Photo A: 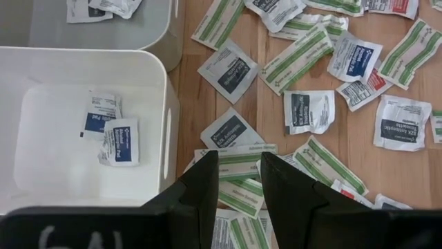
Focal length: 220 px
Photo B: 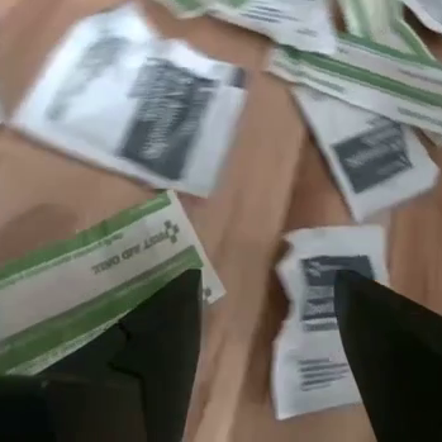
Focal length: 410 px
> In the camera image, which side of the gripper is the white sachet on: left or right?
right
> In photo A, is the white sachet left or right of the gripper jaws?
right
